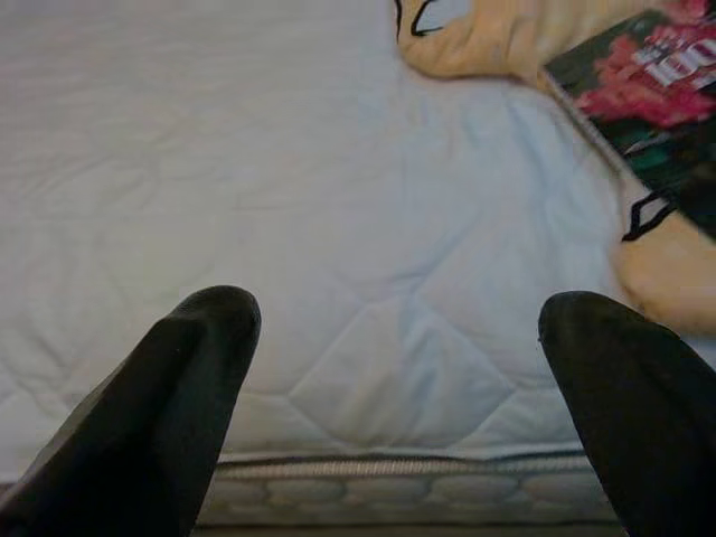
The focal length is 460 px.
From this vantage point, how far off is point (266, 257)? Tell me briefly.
34.0 centimeters.
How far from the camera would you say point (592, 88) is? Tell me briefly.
33.8 centimeters or so.
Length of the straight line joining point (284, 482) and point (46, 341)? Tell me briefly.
About 21.0 centimeters, straight-line.
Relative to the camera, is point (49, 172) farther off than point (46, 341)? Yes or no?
yes
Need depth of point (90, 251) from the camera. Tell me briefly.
Looks like 38.2 centimeters.
